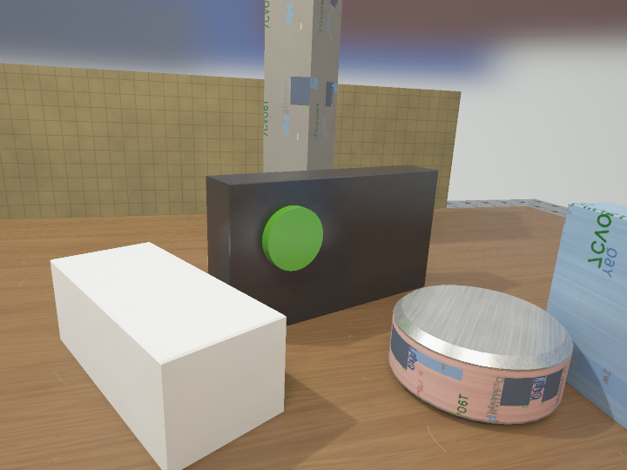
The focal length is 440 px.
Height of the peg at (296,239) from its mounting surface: 0.7cm
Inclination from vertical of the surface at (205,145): 0 degrees
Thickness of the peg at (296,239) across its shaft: 3.8cm
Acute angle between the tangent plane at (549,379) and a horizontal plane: 90 degrees
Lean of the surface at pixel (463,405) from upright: 0 degrees
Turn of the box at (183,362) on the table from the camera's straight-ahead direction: 45 degrees
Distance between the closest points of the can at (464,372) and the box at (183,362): 5.9cm
